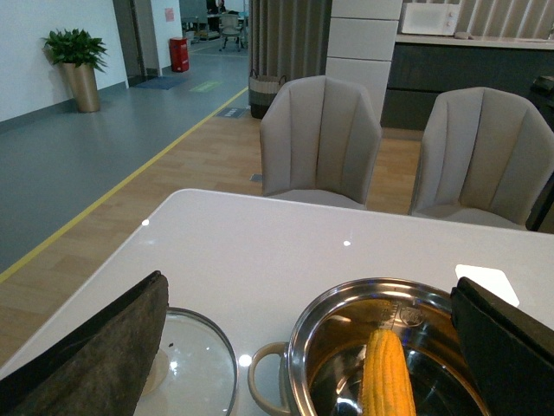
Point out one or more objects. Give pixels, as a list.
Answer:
- glass lid (195, 368)

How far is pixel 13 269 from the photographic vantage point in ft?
5.744

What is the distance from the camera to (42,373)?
0.203 feet

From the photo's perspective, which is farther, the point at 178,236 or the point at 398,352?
the point at 178,236

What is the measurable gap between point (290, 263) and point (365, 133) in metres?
0.785

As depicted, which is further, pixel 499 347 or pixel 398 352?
pixel 398 352

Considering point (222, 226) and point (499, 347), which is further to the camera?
point (222, 226)

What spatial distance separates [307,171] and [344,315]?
1.134m

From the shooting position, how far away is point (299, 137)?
1.403 metres

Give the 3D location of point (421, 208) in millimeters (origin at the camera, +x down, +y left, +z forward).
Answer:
(-18, -573, 1355)

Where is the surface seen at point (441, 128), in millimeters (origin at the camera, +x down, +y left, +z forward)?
(-299, -585, 1219)

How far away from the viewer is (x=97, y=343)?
0.070 meters

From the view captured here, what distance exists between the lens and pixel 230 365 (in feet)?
1.524

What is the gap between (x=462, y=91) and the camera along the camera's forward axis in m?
1.208

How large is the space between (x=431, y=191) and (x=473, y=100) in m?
0.348

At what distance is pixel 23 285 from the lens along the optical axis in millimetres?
1658

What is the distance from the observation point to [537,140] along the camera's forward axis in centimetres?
114.8

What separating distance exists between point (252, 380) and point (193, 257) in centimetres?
38.1
